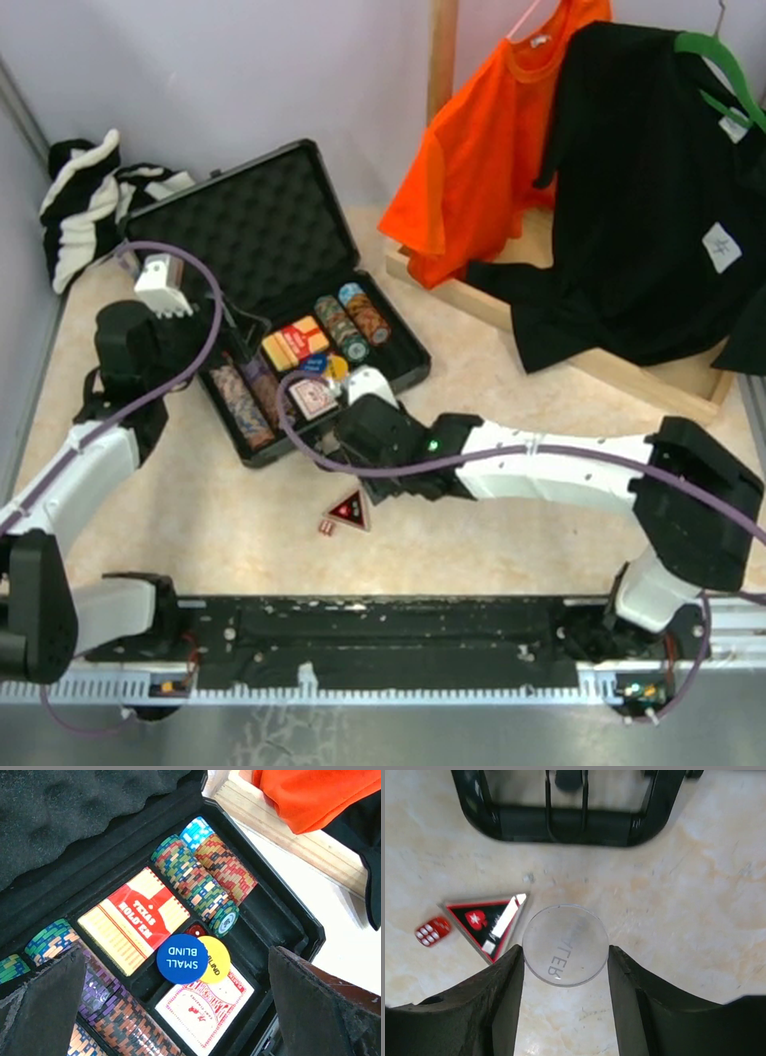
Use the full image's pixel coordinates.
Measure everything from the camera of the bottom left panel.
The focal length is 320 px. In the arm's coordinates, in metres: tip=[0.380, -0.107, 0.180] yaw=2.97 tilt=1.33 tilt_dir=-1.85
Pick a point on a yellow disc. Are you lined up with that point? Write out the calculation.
Yellow disc: pixel (220, 958)
Spot straight below the gripper: (116, 997)
Offset right in the picture ≈ 0.104 m
Offset up in the picture ≈ 0.049 m
Picture right, in the arm's axes = (cos(yaw), sin(yaw)) = (cos(2.97), sin(2.97)) = (-0.985, 0.171)
Picture up, in the arm's axes = (-sin(yaw), cos(yaw)) = (-0.171, -0.985)
Move = offset right × picture right + offset up × picture up = 0.104 × (-0.985, 0.171) + 0.049 × (-0.171, -0.985) = (-0.111, -0.030) m
Target = tip + move = (0.380, -0.107) + (-0.111, -0.030) = (0.269, -0.137) m
Distance to move = √((-0.111)² + (-0.030)²) = 0.115 m
Lined up (within 0.02 m)? 0.115 ≥ 0.02, so no
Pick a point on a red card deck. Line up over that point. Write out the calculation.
Red card deck: pixel (134, 920)
Spot straight below the gripper: (116, 997)
Offset right in the picture ≈ 0.014 m
Offset up in the picture ≈ 0.073 m
Picture right, in the arm's axes = (cos(yaw), sin(yaw)) = (cos(2.97), sin(2.97)) = (-0.985, 0.171)
Picture up, in the arm's axes = (-sin(yaw), cos(yaw)) = (-0.171, -0.985)
Move = offset right × picture right + offset up × picture up = 0.014 × (-0.985, 0.171) + 0.073 × (-0.171, -0.985) = (-0.026, -0.070) m
Target = tip + move = (0.380, -0.107) + (-0.026, -0.070) = (0.354, -0.177) m
Distance to move = √((-0.026)² + (-0.070)²) = 0.075 m
Lined up to begin with (within 0.02 m)? 0.075 ≥ 0.02, so no
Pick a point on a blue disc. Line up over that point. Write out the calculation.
Blue disc: pixel (182, 958)
Spot straight below the gripper: (116, 997)
Offset right in the picture ≈ 0.062 m
Offset up in the picture ≈ 0.043 m
Picture right, in the arm's axes = (cos(yaw), sin(yaw)) = (cos(2.97), sin(2.97)) = (-0.985, 0.171)
Picture up, in the arm's axes = (-sin(yaw), cos(yaw)) = (-0.171, -0.985)
Move = offset right × picture right + offset up × picture up = 0.062 × (-0.985, 0.171) + 0.043 × (-0.171, -0.985) = (-0.068, -0.032) m
Target = tip + move = (0.380, -0.107) + (-0.068, -0.032) = (0.312, -0.139) m
Distance to move = √((-0.068)² + (-0.032)²) = 0.075 m
Lined up to begin with (within 0.02 m)? 0.075 ≥ 0.02, so no
